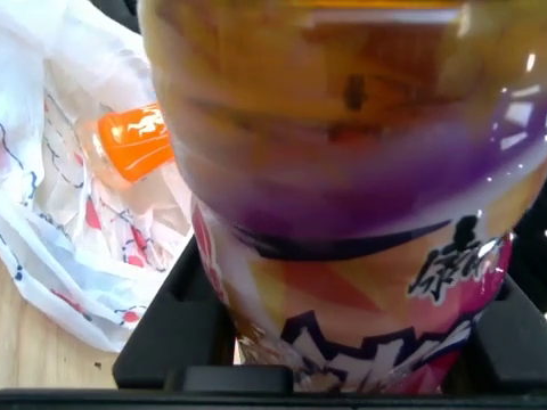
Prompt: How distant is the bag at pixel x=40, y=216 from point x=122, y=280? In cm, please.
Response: Straight line: 6.4 cm.

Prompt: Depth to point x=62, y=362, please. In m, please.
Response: It's 0.204 m away.

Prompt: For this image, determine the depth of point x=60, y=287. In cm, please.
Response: Around 20.2 cm.

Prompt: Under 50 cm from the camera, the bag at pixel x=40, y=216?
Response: yep

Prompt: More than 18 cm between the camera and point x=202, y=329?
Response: nope

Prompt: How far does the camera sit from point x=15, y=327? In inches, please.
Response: It's 7.3 in away.

